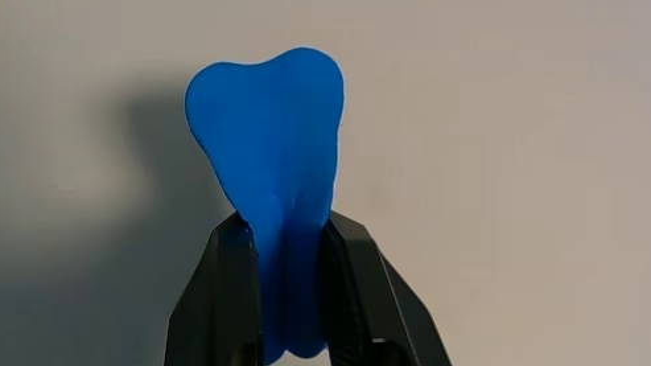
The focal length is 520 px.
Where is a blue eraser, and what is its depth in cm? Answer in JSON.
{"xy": [266, 119], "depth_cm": 12.1}
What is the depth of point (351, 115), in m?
0.203
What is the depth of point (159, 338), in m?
0.175
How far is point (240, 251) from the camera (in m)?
0.104
